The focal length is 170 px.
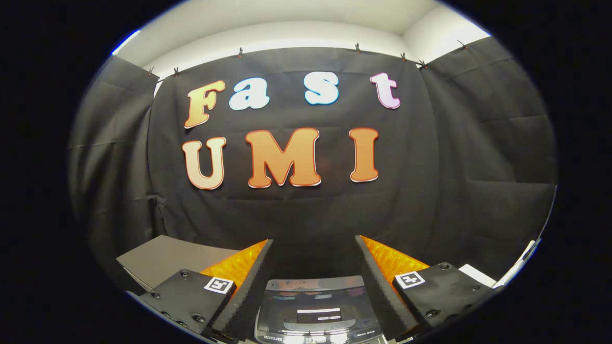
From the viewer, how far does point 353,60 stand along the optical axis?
825 millimetres

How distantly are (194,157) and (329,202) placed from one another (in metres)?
0.814

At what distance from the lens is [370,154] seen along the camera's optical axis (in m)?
0.853

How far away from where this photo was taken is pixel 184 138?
792mm

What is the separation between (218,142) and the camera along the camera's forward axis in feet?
2.624

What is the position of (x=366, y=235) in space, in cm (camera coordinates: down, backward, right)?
(44.1, -88.2, 35.7)

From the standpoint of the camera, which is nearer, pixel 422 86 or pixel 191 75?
pixel 191 75

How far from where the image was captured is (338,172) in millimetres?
847

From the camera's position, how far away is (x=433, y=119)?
86.6 cm

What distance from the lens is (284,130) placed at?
817 millimetres

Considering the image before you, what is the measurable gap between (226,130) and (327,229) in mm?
827

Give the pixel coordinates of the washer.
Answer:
(315, 312)

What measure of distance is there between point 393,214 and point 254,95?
1141mm

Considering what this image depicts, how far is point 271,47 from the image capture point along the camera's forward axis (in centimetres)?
80.5

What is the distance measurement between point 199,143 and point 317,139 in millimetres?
665

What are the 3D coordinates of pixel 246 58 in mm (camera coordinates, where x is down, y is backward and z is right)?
(-850, -791, -401)
